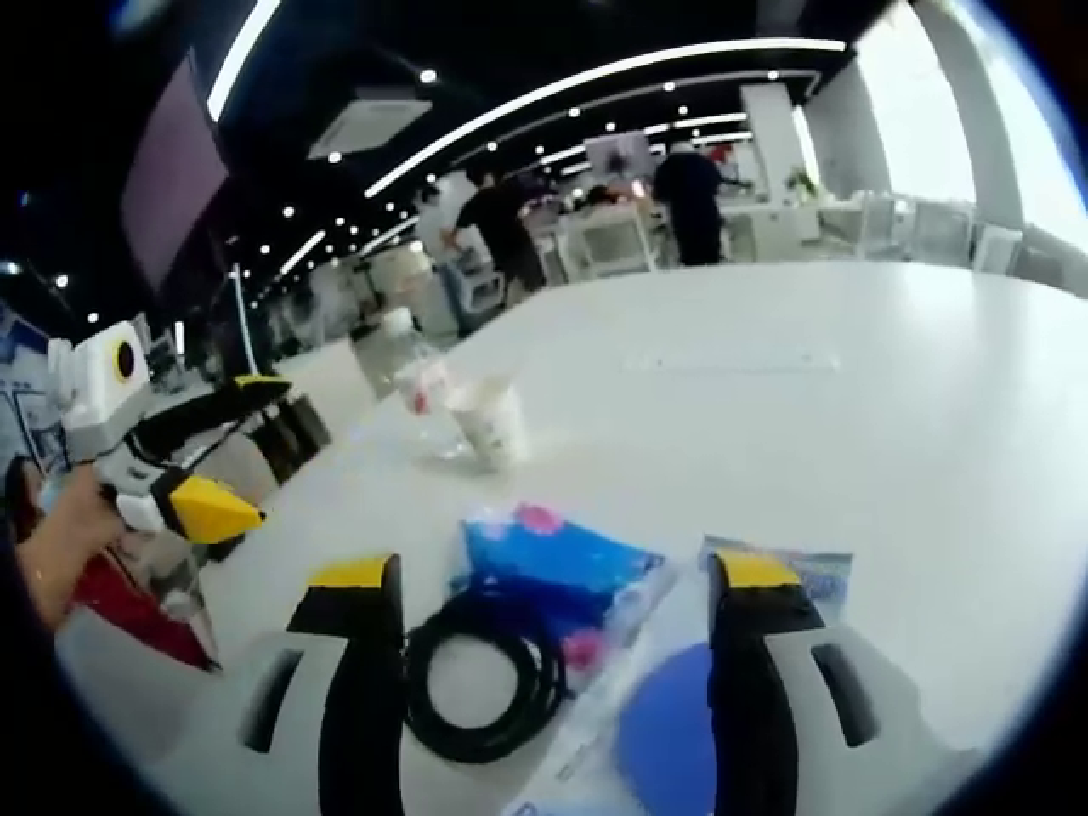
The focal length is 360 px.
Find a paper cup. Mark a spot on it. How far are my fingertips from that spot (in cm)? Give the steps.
Where the fingertips would meet: at (580, 548), depth ≈ 12.8 cm
Paper cup: at (485, 407), depth ≈ 31.8 cm
Forward = object depth - fingertip depth = 31.8 - 12.8 = 19.0 cm
Right of the fingertips ≈ -7.0 cm
Down from the fingertips ≈ -5.0 cm
Straight-line distance = sqrt(forward^2 + right^2 + down^2) = sqrt(19.0^2 + (-7.0)^2 + (-5.0)^2) = 20.9 cm
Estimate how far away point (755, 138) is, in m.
3.48
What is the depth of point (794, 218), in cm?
209.0
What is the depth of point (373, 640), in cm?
6.0
